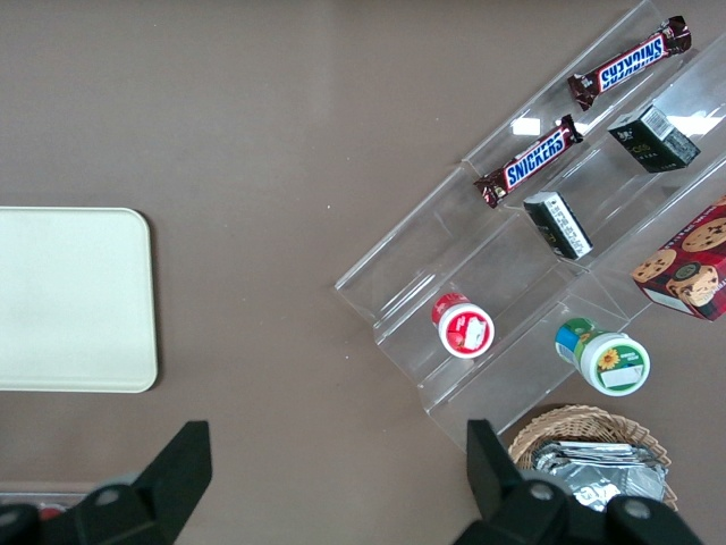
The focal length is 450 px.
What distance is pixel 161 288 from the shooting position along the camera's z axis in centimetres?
61.7

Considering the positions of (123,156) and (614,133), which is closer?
(614,133)

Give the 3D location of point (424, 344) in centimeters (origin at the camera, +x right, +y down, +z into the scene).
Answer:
(7.2, 9.9, 59.1)

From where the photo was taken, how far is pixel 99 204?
1.975ft

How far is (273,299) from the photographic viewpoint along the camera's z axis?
0.61 meters

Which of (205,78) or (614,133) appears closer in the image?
(614,133)

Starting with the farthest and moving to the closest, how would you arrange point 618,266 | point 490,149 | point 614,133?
point 490,149
point 618,266
point 614,133

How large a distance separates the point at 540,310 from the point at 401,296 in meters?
0.18

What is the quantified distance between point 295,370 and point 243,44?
1.416 ft

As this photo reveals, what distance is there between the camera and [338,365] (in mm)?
625

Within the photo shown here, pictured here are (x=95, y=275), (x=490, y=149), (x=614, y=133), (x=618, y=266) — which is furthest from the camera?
(x=95, y=275)

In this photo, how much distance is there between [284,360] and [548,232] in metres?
0.38

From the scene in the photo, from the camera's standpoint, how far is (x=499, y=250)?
1.947 ft

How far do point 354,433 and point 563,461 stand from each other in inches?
10.99

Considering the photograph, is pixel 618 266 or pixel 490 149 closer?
pixel 618 266

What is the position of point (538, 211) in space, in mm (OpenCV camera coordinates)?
(168, -57, 450)

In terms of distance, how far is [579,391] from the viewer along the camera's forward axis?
629mm

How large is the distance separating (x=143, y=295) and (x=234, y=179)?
20.3cm

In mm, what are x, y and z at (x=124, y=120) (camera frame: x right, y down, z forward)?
(-318, -192, 587)

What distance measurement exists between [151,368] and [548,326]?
524mm

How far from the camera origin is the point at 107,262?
61.1cm

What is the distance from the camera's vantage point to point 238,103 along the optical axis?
22.77 inches

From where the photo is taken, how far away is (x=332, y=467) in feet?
2.13
